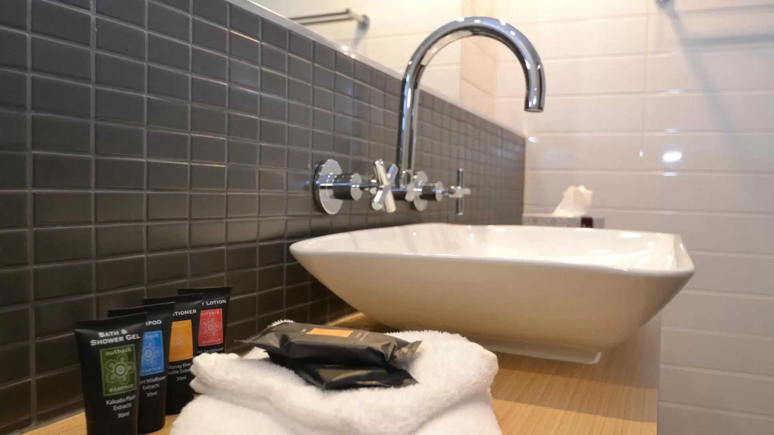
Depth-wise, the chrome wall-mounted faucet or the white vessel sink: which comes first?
The white vessel sink.
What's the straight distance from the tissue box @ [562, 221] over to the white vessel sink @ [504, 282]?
75.5 cm.
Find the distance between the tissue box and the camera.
144.0 cm.
